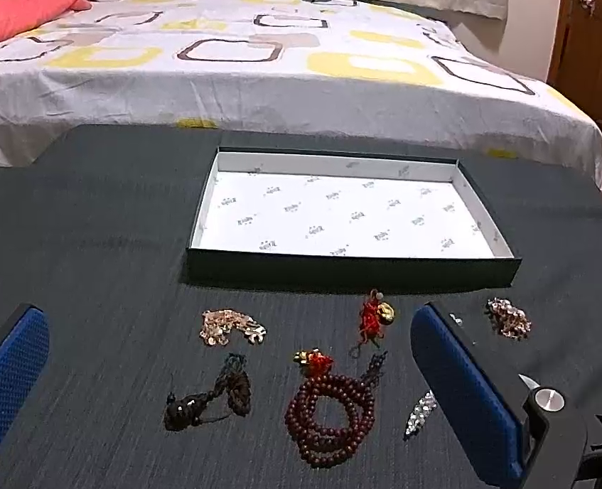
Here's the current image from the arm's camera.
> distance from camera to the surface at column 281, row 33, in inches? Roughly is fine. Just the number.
41
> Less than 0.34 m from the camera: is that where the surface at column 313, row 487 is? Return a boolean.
True
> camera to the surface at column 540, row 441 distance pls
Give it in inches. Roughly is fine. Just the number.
3
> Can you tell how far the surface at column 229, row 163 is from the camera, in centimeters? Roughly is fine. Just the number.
54
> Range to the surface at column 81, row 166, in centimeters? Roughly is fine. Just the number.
55
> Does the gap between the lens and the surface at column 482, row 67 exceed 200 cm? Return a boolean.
False
